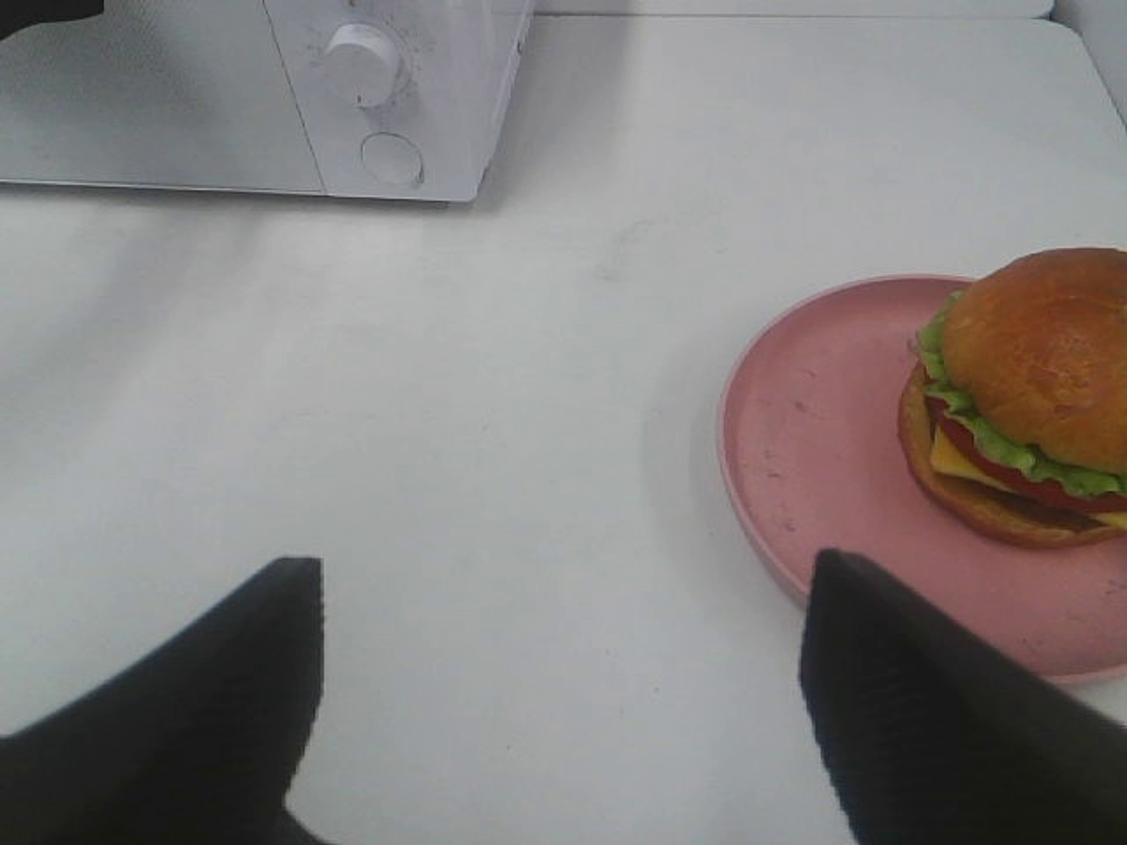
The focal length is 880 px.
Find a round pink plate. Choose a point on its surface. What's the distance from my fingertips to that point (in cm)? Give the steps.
Where the fingertips would meet: at (564, 615), depth ≈ 12.0 cm
Round pink plate: at (826, 439), depth ≈ 41.6 cm
Ahead = object depth - fingertip depth = 41.6 - 12.0 = 29.6 cm
Right of the fingertips ≈ 12.4 cm
Down from the fingertips ≈ -0.7 cm
Distance = sqrt(ahead^2 + right^2 + down^2) = sqrt(29.6^2 + 12.4^2 + (-0.7)^2) = 32.1 cm
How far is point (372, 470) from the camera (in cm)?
42.2
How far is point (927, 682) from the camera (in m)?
0.087
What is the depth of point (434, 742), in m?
0.340
